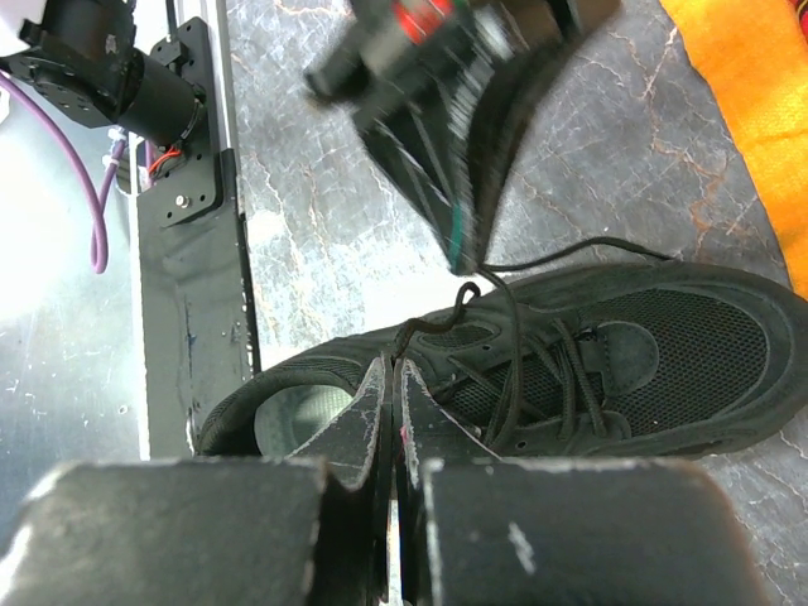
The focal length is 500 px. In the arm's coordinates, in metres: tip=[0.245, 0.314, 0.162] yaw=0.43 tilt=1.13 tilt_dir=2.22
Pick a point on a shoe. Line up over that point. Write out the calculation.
Shoe: pixel (672, 356)
Going straight down, the gripper lands at: (452, 382)
Offset right in the image ≈ 0.080 m
Offset up in the image ≈ 0.009 m
Image right, in the arm's axes = (cos(yaw), sin(yaw)) = (cos(0.43), sin(0.43)) = (0.909, 0.417)
Image up, in the arm's axes = (-sin(yaw), cos(yaw)) = (-0.417, 0.909)
Move = offset right · image right + offset up · image up = 0.080 · (0.909, 0.417) + 0.009 · (-0.417, 0.909) = (0.069, 0.042) m
New position = tip + move = (0.245, 0.314) + (0.069, 0.042) = (0.314, 0.356) m
Length of the move = √(0.069² + 0.042²) = 0.081 m
Lined up already (within 0.02 m)? 0.081 ≥ 0.02, so no
